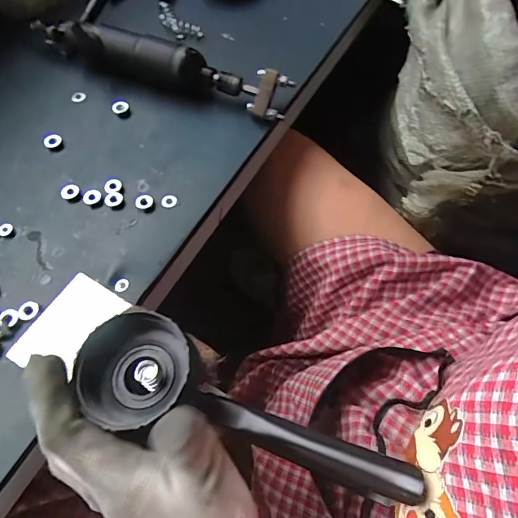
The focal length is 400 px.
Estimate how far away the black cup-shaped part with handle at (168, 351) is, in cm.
23.4
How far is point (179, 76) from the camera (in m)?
0.38
